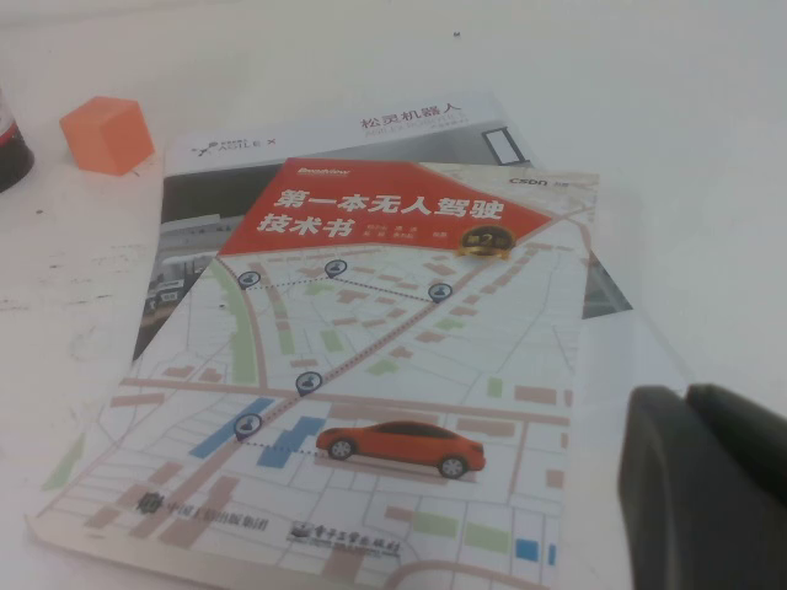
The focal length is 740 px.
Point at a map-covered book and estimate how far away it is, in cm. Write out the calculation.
Position in the image: (342, 417)
Endpoints: (142, 354), (573, 397)
Size in the image = sqrt((573 - 142)^2 + (397 - 354)^2) = 433 px
True size ≈ 17.7 cm
Distance = focal length * true size / size in the image = 740 * 17.7 / 433 = 30.2 cm
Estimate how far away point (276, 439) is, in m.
0.276
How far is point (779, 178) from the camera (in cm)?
40.1
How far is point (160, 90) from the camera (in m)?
0.580
